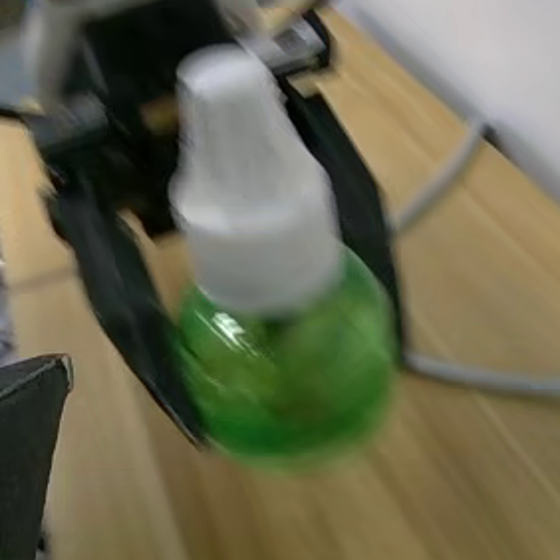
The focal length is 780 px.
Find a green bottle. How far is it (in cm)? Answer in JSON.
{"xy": [284, 328], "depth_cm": 14.7}
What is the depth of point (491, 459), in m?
0.300
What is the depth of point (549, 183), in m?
0.419
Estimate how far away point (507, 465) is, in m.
0.298
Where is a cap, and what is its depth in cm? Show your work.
Position in the image: (255, 205)
Opposite edges: (173, 205), (314, 158)
Apparent size = √((314 − 173)² + (205 − 158)²) = 149 px
Actual size ≈ 2.6 cm
Depth = focal length × actual size / apparent size = 780 × 2.6 / 149 = 13.6 cm
